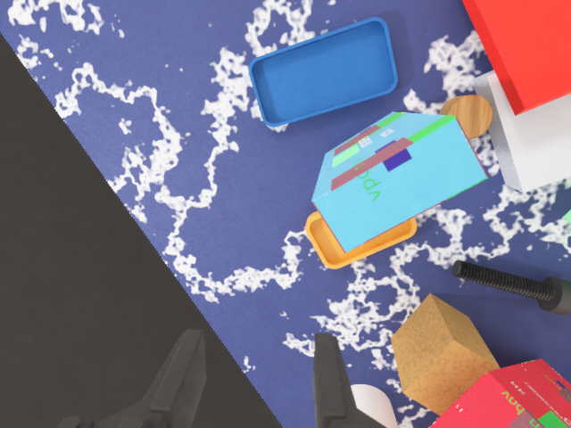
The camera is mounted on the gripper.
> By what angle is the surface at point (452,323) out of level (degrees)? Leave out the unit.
90
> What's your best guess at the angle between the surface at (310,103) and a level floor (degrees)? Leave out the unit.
0
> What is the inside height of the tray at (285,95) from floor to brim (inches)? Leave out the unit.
0.3
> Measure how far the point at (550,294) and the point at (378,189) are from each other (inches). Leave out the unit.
10.0
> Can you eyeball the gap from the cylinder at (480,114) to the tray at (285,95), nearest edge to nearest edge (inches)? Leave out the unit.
1.7
